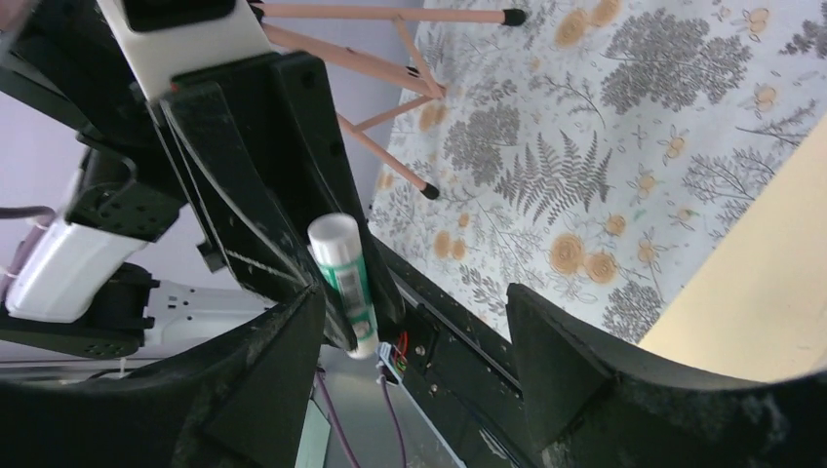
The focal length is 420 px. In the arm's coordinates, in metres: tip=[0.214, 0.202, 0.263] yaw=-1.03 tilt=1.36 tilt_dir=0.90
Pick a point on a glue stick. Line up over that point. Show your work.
Glue stick: at (334, 228)
Spot straight below the gripper: (749, 320)
Gap right in the picture ≈ -0.028 m
Gap up in the picture ≈ 0.027 m
Picture right, in the arm's axes = (cos(yaw), sin(yaw)) = (cos(-1.03), sin(-1.03)) = (0.515, -0.857)
Picture up, in the arm's axes = (-sin(yaw), cos(yaw)) = (0.857, 0.515)
Move = gap right × picture right + gap up × picture up = -0.028 × (0.515, -0.857) + 0.027 × (0.857, 0.515) = (0.009, 0.038) m
Target = tip + move = (0.214, 0.202) + (0.009, 0.038) = (0.223, 0.240) m
Length of the move = √(0.009² + 0.038²) = 0.039 m
Lined up before moving (within 0.02 m)? 0.039 ≥ 0.02, so no
